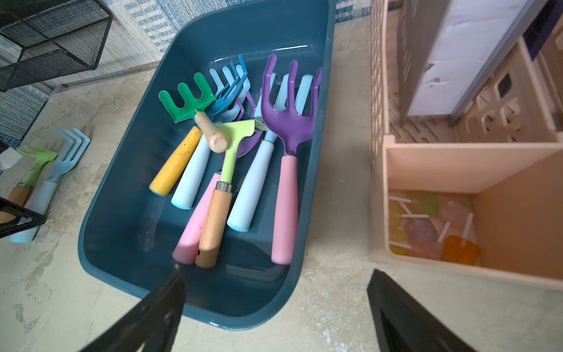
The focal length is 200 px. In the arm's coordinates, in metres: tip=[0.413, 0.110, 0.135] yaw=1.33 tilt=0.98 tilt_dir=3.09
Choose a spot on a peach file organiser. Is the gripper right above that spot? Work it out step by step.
Peach file organiser: at (426, 164)
Going straight down, the gripper lands at: (298, 288)
Gap right in the picture: about 0.095 m
Gap up in the picture: about 0.071 m
Picture right, in the arm's axes = (cos(yaw), sin(yaw)) = (cos(1.33), sin(1.33)) = (0.238, 0.971)
Picture up, in the arm's axes = (-sin(yaw), cos(yaw)) = (-0.971, 0.238)
Move = gap right * picture right + gap up * picture up = 0.095 * (0.238, 0.971) + 0.071 * (-0.971, 0.238) = (-0.046, 0.109) m
Target = tip + move = (0.413, 0.110) + (-0.046, 0.109) = (0.367, 0.219) m
Length of the move = sqrt((-0.046)^2 + 0.109^2) = 0.118 m
Lined up (within 0.02 m)? 0.118 >= 0.02, so no
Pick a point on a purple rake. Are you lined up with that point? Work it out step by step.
Purple rake: at (289, 118)
Going straight down, the gripper lands at: (298, 288)
Gap right in the picture: about -0.009 m
Gap up in the picture: about 0.169 m
Picture right, in the arm's axes = (cos(yaw), sin(yaw)) = (cos(1.33), sin(1.33)) = (0.238, 0.971)
Picture up, in the arm's axes = (-sin(yaw), cos(yaw)) = (-0.971, 0.238)
Move = gap right * picture right + gap up * picture up = -0.009 * (0.238, 0.971) + 0.169 * (-0.971, 0.238) = (-0.166, 0.031) m
Target = tip + move = (0.413, 0.110) + (-0.166, 0.031) = (0.247, 0.141) m
Length of the move = sqrt((-0.166)^2 + 0.031^2) = 0.169 m
Lined up (within 0.02 m)? 0.169 >= 0.02, so no
